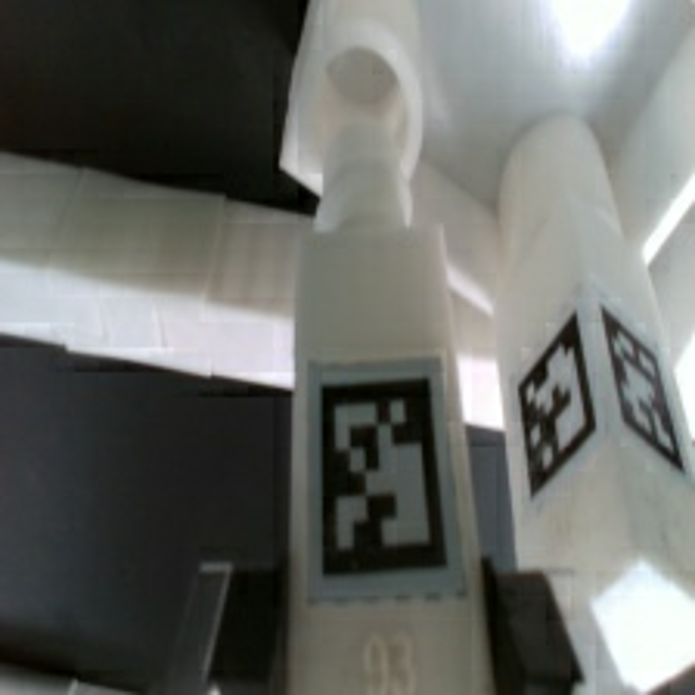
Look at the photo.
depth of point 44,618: 328 mm
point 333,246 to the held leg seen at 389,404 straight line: 21 mm
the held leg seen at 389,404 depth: 79 mm
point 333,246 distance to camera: 90 mm
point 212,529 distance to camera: 273 mm
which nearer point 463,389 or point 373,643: point 373,643
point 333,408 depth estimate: 79 mm
